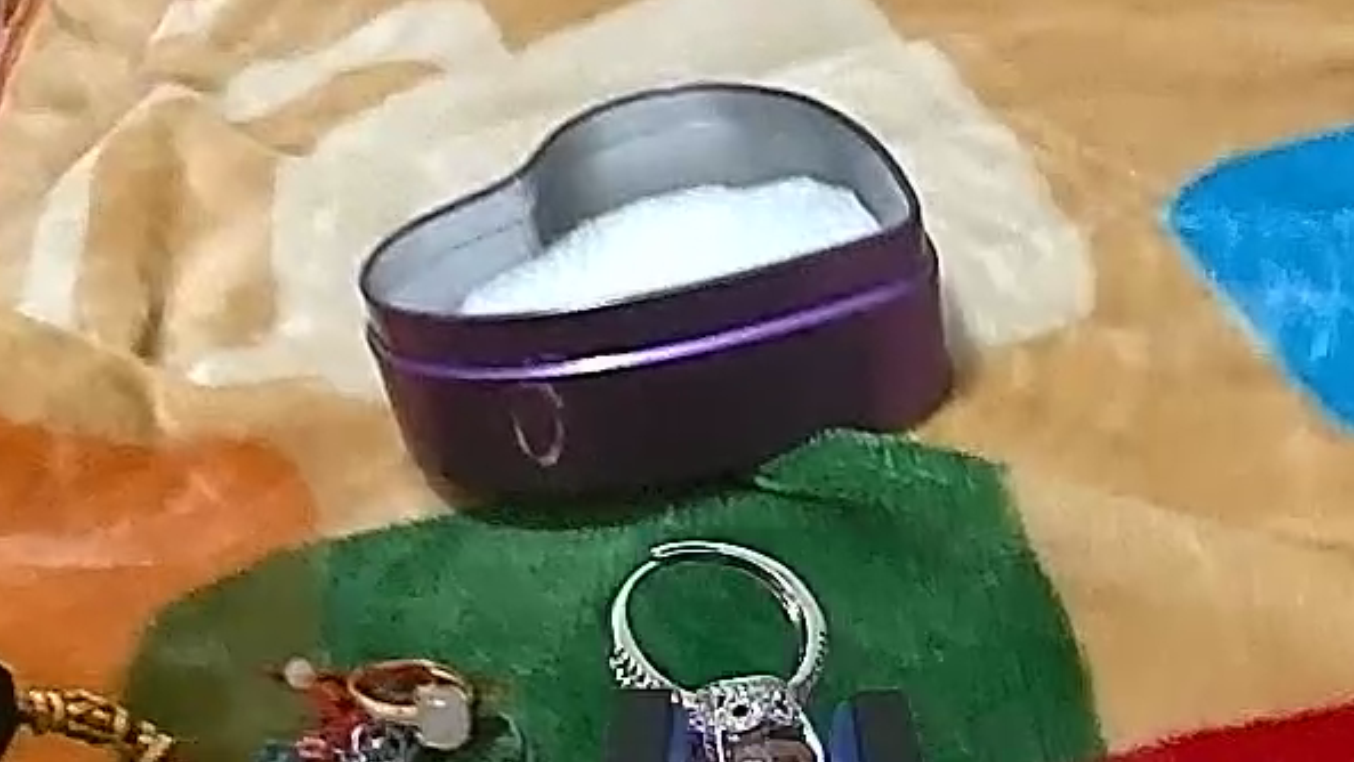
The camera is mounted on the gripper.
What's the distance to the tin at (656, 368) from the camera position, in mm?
222 mm
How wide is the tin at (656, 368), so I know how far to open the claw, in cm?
9.5 cm
